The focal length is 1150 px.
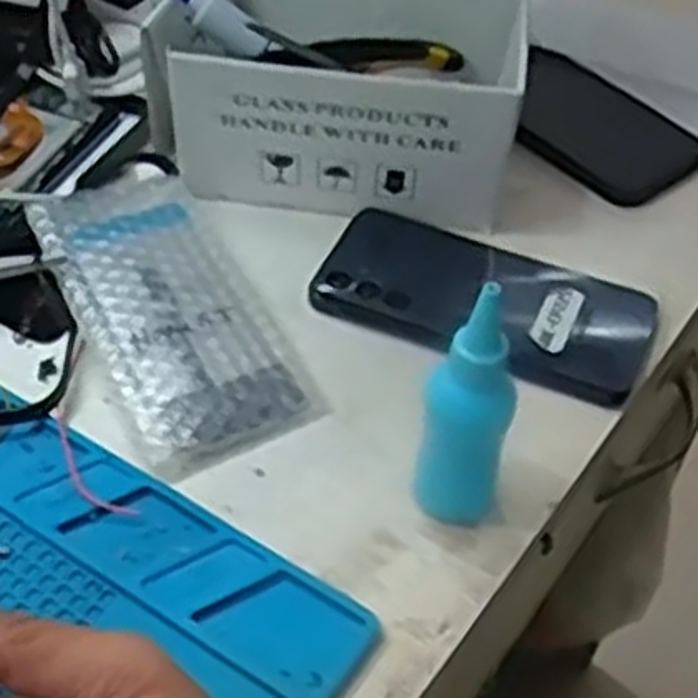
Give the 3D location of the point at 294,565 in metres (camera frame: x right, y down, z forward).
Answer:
(-0.022, 0.090, 0.475)

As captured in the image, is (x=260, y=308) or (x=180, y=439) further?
(x=260, y=308)

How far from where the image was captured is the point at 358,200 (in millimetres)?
624

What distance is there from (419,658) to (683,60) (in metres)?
0.443

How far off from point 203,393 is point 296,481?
6.2 cm

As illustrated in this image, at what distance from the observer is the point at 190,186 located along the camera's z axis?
63.4 cm

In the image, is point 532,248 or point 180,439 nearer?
point 180,439

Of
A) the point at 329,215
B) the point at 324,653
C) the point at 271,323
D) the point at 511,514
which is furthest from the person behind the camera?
the point at 329,215

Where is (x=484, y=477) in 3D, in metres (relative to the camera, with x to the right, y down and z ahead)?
(0.055, 0.053, 0.481)

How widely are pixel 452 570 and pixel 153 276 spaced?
207 millimetres

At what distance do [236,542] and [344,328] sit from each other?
0.138 m

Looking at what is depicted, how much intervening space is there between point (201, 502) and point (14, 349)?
13.5cm

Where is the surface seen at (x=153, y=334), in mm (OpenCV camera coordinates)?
(-94, -7, 548)

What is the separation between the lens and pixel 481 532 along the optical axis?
50.1 centimetres

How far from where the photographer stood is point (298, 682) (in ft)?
1.457

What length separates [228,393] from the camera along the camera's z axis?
0.533 m

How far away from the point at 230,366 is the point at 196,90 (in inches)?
5.87

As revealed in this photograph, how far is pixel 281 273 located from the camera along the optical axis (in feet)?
1.998

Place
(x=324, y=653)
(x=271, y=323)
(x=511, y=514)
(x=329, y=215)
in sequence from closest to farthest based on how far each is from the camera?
(x=324, y=653)
(x=511, y=514)
(x=271, y=323)
(x=329, y=215)

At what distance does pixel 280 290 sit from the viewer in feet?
1.967

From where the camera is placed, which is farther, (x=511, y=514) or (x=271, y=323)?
(x=271, y=323)

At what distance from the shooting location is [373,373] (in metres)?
0.564

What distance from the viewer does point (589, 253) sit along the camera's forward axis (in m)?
0.619
